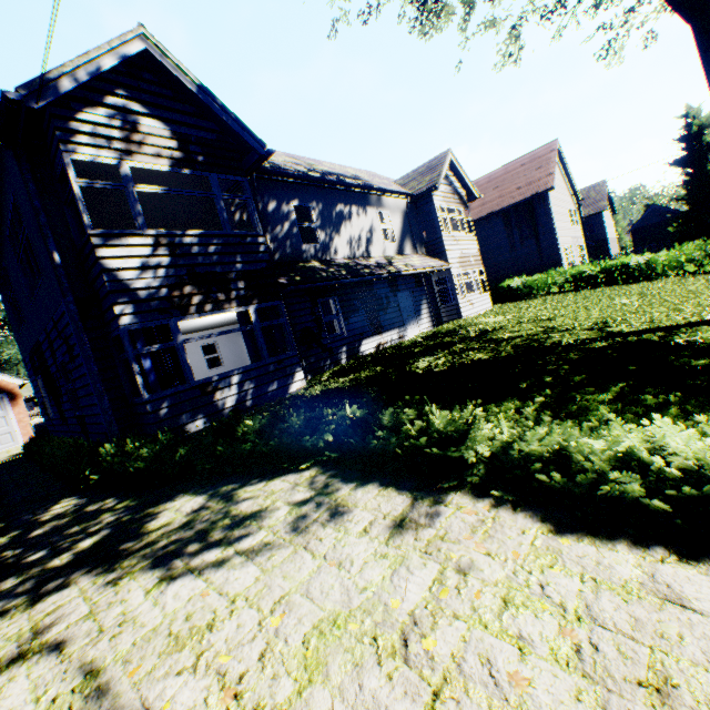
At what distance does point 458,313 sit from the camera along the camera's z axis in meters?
18.4

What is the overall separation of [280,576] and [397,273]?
40.4 ft

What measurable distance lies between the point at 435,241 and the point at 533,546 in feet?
56.4

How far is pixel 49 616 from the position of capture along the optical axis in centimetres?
330

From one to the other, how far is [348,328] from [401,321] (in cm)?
352

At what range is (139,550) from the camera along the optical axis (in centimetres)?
410

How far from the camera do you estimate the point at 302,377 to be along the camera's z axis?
33.9 feet

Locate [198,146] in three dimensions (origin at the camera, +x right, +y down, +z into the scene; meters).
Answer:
(-3.97, -5.26, 8.98)

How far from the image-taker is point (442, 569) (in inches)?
115

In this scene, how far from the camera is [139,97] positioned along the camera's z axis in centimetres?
810

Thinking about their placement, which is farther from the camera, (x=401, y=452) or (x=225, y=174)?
(x=225, y=174)

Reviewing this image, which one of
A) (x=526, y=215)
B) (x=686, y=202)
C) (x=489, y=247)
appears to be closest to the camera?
(x=526, y=215)

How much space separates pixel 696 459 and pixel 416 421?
2.59 meters

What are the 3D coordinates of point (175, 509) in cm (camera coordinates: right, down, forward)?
(-254, 220, 504)

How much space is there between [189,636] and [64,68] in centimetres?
940

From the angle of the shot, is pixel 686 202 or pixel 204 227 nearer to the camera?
pixel 204 227

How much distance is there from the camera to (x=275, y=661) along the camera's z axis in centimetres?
242

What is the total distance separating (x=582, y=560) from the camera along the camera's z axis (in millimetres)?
2734

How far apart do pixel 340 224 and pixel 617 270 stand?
17317 millimetres

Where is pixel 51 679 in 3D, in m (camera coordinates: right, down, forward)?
(-2.24, 2.40, 2.62)

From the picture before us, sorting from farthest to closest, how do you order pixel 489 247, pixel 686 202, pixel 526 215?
pixel 686 202 → pixel 489 247 → pixel 526 215

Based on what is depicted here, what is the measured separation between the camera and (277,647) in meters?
2.52

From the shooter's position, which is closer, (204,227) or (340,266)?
(340,266)
